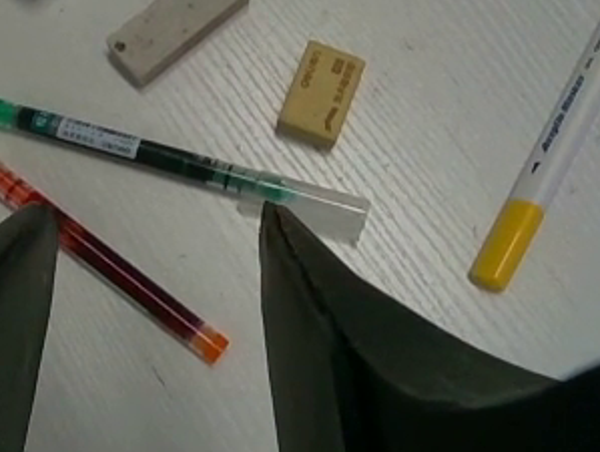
the point at (281, 302) camera range (mm) = 121
camera-to-point at (243, 352) distance (mm) = 273
dist the point at (243, 352) to the point at (33, 161) (mm) = 101
camera distance difference the point at (193, 205) vs the point at (314, 266) (mm) = 164
